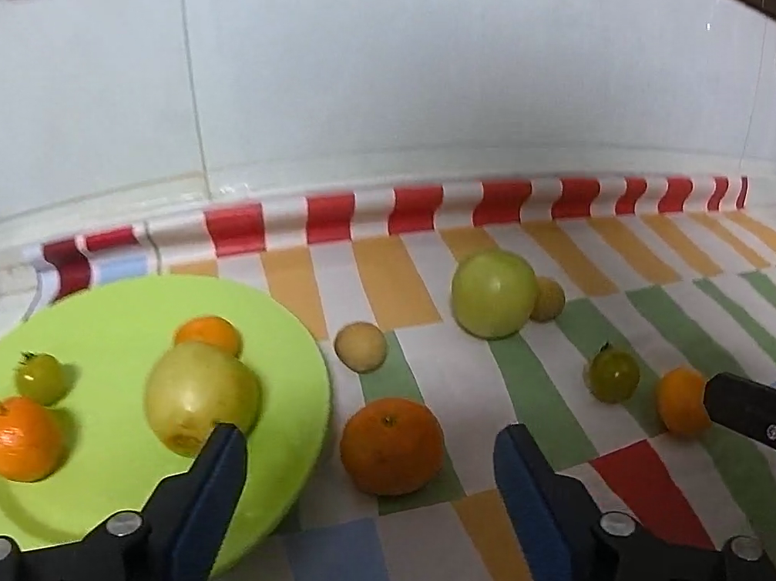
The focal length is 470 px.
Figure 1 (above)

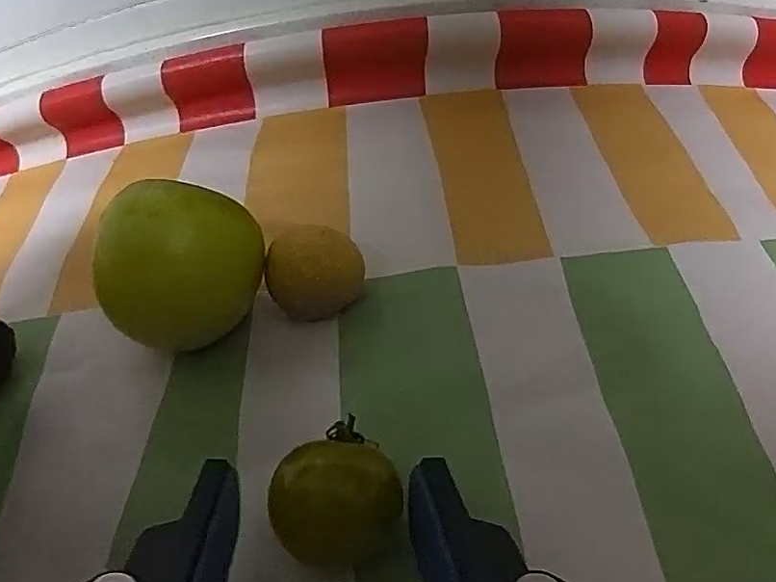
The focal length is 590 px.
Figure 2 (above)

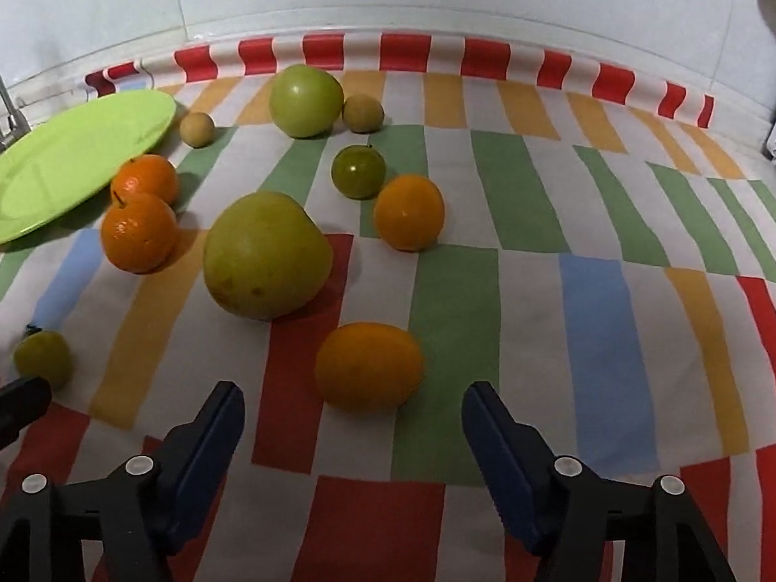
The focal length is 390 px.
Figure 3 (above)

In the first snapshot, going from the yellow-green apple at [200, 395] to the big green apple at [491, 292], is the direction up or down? up
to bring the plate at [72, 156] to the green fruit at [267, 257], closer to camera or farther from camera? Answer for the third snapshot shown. closer
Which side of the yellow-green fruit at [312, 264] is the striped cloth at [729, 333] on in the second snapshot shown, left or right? right
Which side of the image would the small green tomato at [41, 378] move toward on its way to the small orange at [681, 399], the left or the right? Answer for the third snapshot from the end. right
